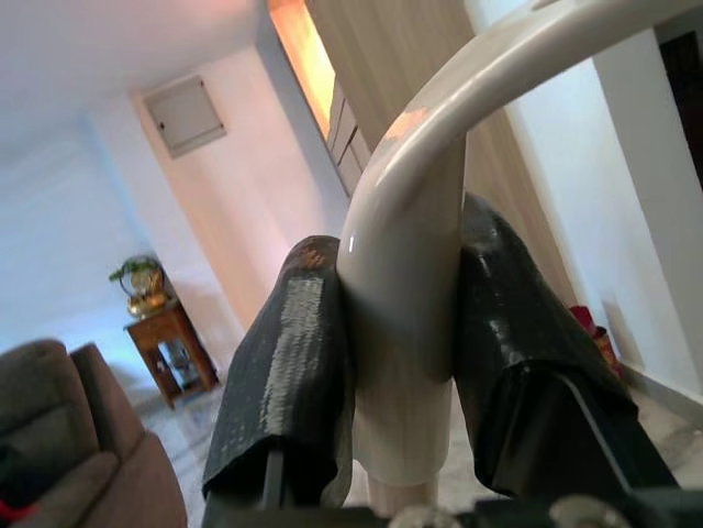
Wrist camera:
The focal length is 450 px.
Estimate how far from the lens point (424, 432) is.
~9 cm

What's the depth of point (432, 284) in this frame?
~7 cm

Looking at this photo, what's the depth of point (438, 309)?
~7 cm

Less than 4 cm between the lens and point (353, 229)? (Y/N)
N

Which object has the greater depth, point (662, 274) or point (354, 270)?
point (662, 274)

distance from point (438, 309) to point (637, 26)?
~6 cm

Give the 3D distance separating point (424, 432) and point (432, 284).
~4 cm

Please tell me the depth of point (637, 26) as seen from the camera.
~8 cm

